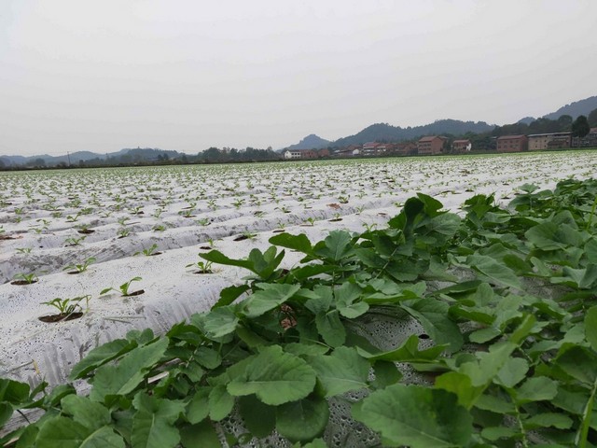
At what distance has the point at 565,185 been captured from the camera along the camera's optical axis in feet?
9.93

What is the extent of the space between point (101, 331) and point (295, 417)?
1.21m

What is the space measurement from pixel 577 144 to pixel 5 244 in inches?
2637

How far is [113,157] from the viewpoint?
44906 millimetres

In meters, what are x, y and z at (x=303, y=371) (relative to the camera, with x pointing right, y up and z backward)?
(0.01, -0.28, -0.68)

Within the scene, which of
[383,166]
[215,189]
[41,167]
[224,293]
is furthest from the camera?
[41,167]

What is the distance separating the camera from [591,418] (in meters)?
0.60

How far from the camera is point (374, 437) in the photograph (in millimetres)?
708

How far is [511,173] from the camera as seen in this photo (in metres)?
10.2

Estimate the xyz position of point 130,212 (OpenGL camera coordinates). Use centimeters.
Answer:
(-264, 18, -558)

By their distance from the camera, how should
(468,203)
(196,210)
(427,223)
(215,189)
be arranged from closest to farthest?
(427,223), (468,203), (196,210), (215,189)

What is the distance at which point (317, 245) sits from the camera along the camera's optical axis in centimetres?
130

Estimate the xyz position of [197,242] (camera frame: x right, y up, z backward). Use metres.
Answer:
(-1.08, -0.19, -3.79)

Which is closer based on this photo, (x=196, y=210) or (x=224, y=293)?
(x=224, y=293)

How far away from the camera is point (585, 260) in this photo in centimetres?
129

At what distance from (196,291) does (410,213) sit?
1255 millimetres

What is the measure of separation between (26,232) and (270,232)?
10.2ft

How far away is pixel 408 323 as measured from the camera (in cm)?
107

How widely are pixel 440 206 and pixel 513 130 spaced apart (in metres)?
84.6

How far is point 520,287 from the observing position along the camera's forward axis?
1079mm

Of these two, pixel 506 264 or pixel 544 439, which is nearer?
pixel 544 439

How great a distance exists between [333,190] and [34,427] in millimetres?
7265

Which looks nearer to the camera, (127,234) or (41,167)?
(127,234)
